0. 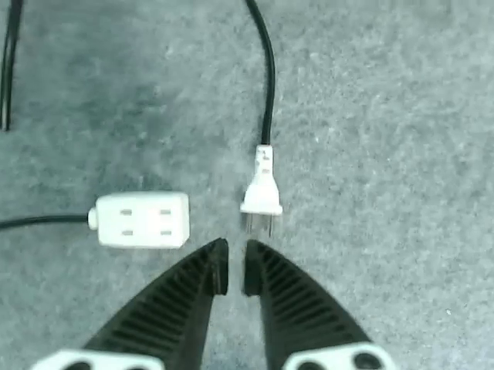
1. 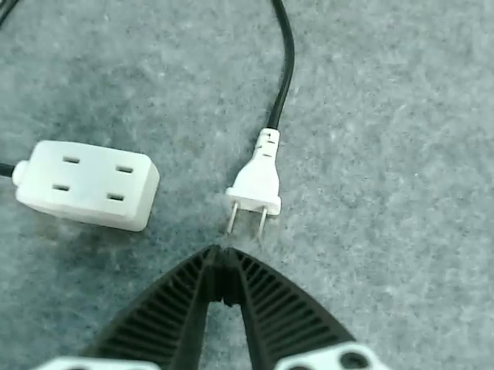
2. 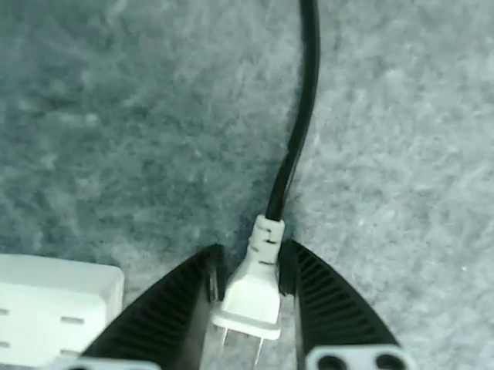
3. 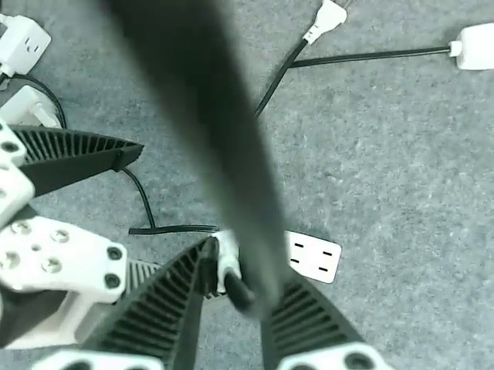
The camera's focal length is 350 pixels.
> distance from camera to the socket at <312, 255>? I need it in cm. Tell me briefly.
Somewhere near 25.8 cm.
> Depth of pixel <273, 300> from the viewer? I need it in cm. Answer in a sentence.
It's roughly 9.8 cm from the lens.
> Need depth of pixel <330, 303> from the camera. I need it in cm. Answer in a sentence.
I'd estimate 9.4 cm.
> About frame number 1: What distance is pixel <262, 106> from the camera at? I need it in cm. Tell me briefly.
Roughly 17.2 cm.
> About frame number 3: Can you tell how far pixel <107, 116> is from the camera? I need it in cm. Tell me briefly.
Roughly 32.6 cm.
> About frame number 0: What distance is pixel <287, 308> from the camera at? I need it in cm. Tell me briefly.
Roughly 9.4 cm.
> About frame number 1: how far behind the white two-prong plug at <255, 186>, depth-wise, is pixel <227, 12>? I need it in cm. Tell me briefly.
4.4 cm farther.
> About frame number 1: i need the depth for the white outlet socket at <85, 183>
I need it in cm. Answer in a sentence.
I'd say 13.6 cm.
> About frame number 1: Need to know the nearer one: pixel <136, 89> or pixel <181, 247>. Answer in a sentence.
The closer one is pixel <181, 247>.
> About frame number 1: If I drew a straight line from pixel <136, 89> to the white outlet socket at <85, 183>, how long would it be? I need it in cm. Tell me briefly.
5.9 cm or so.
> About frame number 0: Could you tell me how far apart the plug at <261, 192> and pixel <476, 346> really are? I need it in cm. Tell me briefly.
16.0 cm
